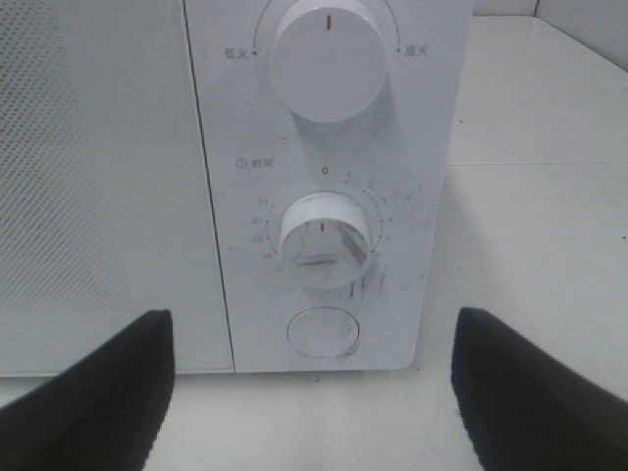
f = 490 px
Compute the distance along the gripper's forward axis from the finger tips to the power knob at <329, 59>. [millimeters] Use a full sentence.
The along-axis distance from the fingertips to the power knob at <329, 59> works out to 57 mm.
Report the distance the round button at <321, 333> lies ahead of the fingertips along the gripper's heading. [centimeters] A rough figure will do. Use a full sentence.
Moving straight along its axis, the tool tip reaches the level of the round button at <321, 333> after 10 cm.
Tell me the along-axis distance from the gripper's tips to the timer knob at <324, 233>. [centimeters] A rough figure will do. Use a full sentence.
The fingertips would come level with the timer knob at <324, 233> after a forward move of 7 cm.
